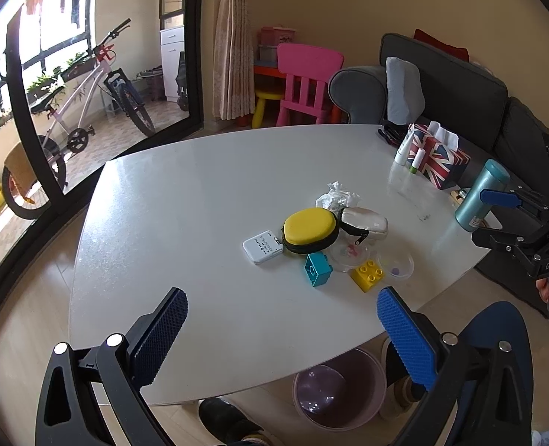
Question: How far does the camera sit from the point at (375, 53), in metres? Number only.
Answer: 1.080

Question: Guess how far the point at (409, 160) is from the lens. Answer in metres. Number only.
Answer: 0.493

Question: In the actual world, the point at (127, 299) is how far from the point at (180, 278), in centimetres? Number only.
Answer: 8.5

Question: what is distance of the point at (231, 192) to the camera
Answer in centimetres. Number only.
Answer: 39.6

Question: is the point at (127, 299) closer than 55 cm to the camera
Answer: yep

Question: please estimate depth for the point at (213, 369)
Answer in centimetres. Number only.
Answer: 20.5

